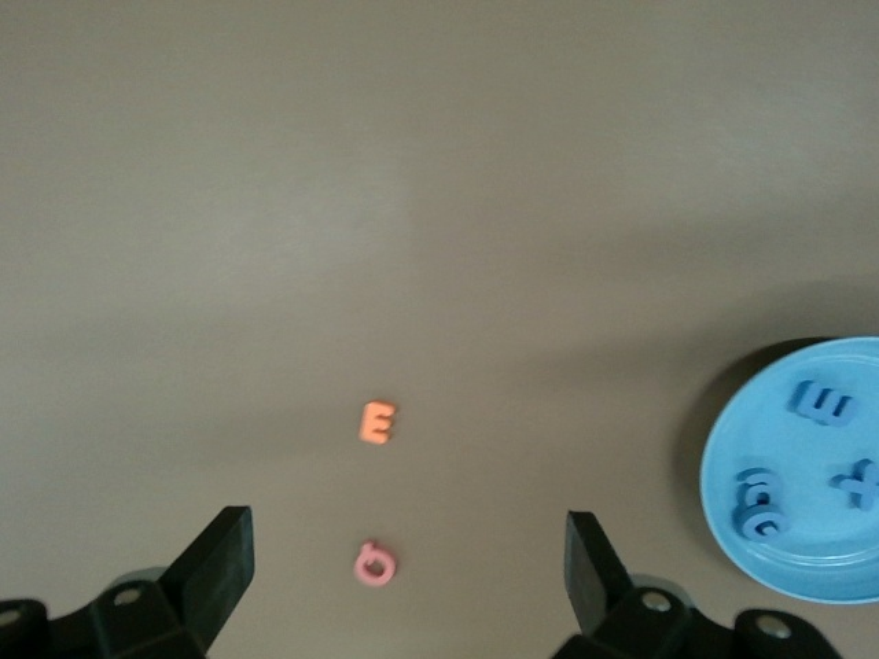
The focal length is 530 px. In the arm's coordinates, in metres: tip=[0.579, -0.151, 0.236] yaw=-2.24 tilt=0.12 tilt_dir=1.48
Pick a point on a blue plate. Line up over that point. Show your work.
Blue plate: at (805, 542)
Where the gripper would land: (463, 367)
Gap right in the picture: about 0.258 m
Gap up in the picture: about -0.135 m
Picture right, in the arm's axes = (cos(yaw), sin(yaw)) = (cos(-2.24), sin(-2.24)) = (-0.620, -0.784)
Picture up, in the arm's axes = (-sin(yaw), cos(yaw)) = (0.784, -0.620)
Move = gap right * picture right + gap up * picture up = 0.258 * (-0.620, -0.784) + (-0.135) * (0.784, -0.620) = (-0.266, -0.119) m
Target = tip + move = (0.579, -0.151) + (-0.266, -0.119) = (0.313, -0.270) m
Length of the move = sqrt((-0.266)^2 + (-0.119)^2) = 0.291 m
Lined up already (within 0.02 m)? 0.291 >= 0.02, so no
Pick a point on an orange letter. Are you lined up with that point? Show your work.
Orange letter: at (377, 424)
Where the gripper would land: (463, 367)
Gap right in the picture: about -0.067 m
Gap up in the picture: about -0.044 m
Picture right, in the arm's axes = (cos(yaw), sin(yaw)) = (cos(-2.24), sin(-2.24)) = (-0.620, -0.784)
Picture up, in the arm's axes = (-sin(yaw), cos(yaw)) = (0.784, -0.620)
Move = gap right * picture right + gap up * picture up = -0.067 * (-0.620, -0.784) + (-0.044) * (0.784, -0.620) = (0.007, 0.080) m
Target = tip + move = (0.579, -0.151) + (0.007, 0.080) = (0.586, -0.071) m
Length of the move = sqrt(0.007^2 + 0.080^2) = 0.080 m
Lined up (within 0.02 m)? 0.080 >= 0.02, so no
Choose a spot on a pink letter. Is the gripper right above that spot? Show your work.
Pink letter: at (374, 564)
Where the gripper would land: (463, 367)
Gap right in the picture: about -0.077 m
Gap up in the picture: about -0.170 m
Picture right, in the arm's axes = (cos(yaw), sin(yaw)) = (cos(-2.24), sin(-2.24)) = (-0.620, -0.784)
Picture up, in the arm's axes = (-sin(yaw), cos(yaw)) = (0.784, -0.620)
Move = gap right * picture right + gap up * picture up = -0.077 * (-0.620, -0.784) + (-0.170) * (0.784, -0.620) = (-0.086, 0.166) m
Target = tip + move = (0.579, -0.151) + (-0.086, 0.166) = (0.493, 0.015) m
Length of the move = sqrt((-0.086)^2 + 0.166^2) = 0.187 m
Lined up (within 0.02 m)? 0.187 >= 0.02, so no
